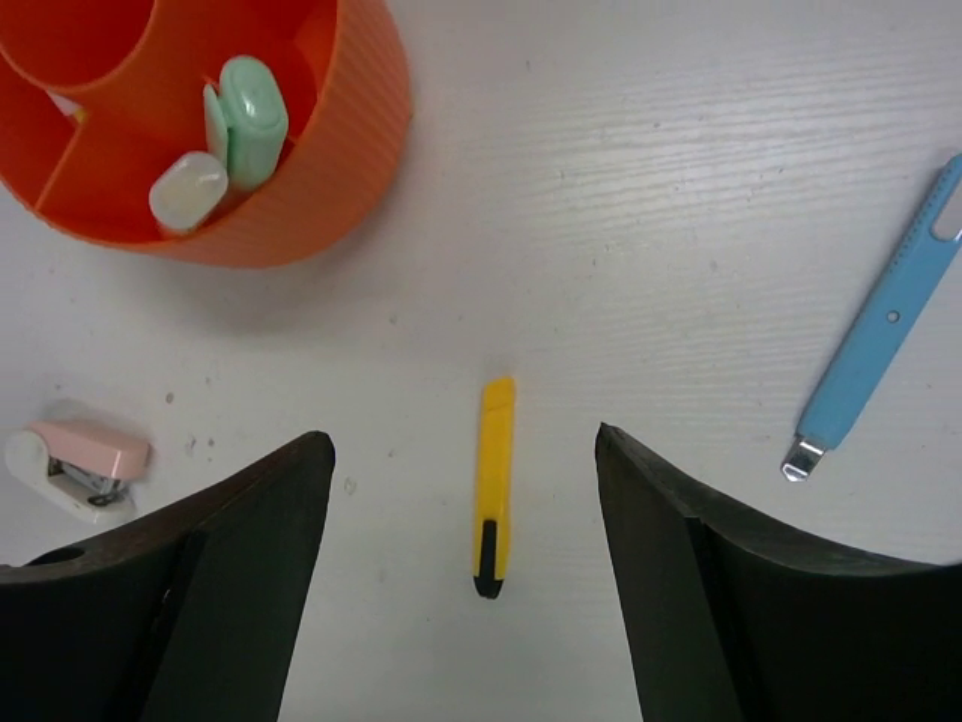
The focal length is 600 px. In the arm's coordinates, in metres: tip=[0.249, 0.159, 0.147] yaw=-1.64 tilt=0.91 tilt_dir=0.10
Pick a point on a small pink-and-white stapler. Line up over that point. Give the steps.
Small pink-and-white stapler: pixel (78, 462)
Spot straight below the gripper: (533, 412)
Offset right in the picture ~ -0.223 m
Offset up in the picture ~ -0.024 m
Picture right, in the arm's axes = (cos(yaw), sin(yaw)) = (cos(-1.64), sin(-1.64)) = (-0.069, -0.998)
Picture up, in the arm's axes = (-sin(yaw), cos(yaw)) = (0.998, -0.069)
Move = offset right * picture right + offset up * picture up = -0.223 * (-0.069, -0.998) + (-0.024) * (0.998, -0.069) = (-0.009, 0.224) m
Target = tip + move = (0.249, 0.159) + (-0.009, 0.224) = (0.240, 0.383) m
Distance to move = sqrt((-0.009)**2 + 0.224**2) = 0.224 m
Already lined up (within 0.02 m)? 0.224 >= 0.02, so no
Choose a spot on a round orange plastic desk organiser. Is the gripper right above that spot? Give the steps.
Round orange plastic desk organiser: pixel (136, 60)
Spot straight below the gripper: (533, 412)
Offset right in the picture ~ -0.097 m
Offset up in the picture ~ 0.109 m
Picture right, in the arm's axes = (cos(yaw), sin(yaw)) = (cos(-1.64), sin(-1.64)) = (-0.069, -0.998)
Picture up, in the arm's axes = (-sin(yaw), cos(yaw)) = (0.998, -0.069)
Move = offset right * picture right + offset up * picture up = -0.097 * (-0.069, -0.998) + 0.109 * (0.998, -0.069) = (0.115, 0.089) m
Target = tip + move = (0.249, 0.159) + (0.115, 0.089) = (0.364, 0.248) m
Distance to move = sqrt(0.115**2 + 0.089**2) = 0.145 m
Lined up (within 0.02 m)? 0.145 >= 0.02, so no
